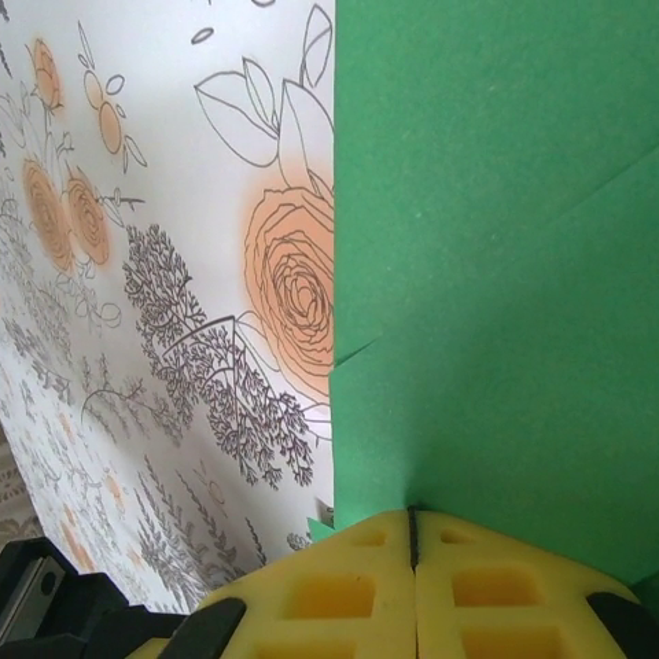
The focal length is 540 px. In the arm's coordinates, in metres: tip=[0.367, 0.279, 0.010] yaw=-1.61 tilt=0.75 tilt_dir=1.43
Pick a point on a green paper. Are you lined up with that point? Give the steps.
Green paper: at (622, 391)
Spot straight below the gripper: (422, 527)
Error right in the picture ≈ 0.032 m
Error up in the picture ≈ 0.038 m
Picture right, in the arm's axes = (cos(yaw), sin(yaw)) = (cos(-1.61), sin(-1.61)) = (-0.039, -0.999)
Picture up, in the arm's axes = (-sin(yaw), cos(yaw)) = (0.999, -0.039)
Move = error right × picture right + error up × picture up = 0.032 × (-0.039, -0.999) + 0.038 × (0.999, -0.039) = (0.037, -0.033) m
Target = tip + move = (0.367, 0.279) + (0.037, -0.033) = (0.404, 0.246) m
Distance to move = √(0.037² + (-0.033)²) = 0.050 m
Lined up (within 0.02 m)? 0.050 ≥ 0.02, so no
